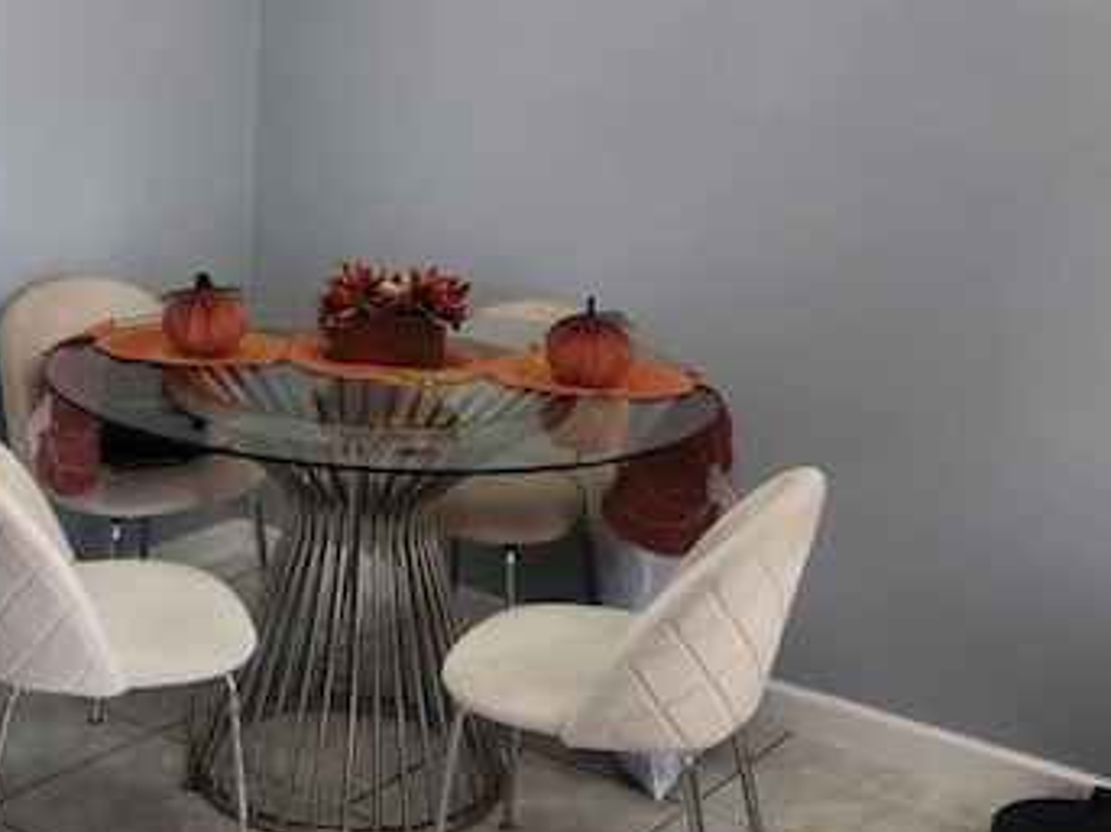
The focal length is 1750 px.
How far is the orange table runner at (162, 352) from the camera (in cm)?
297.5
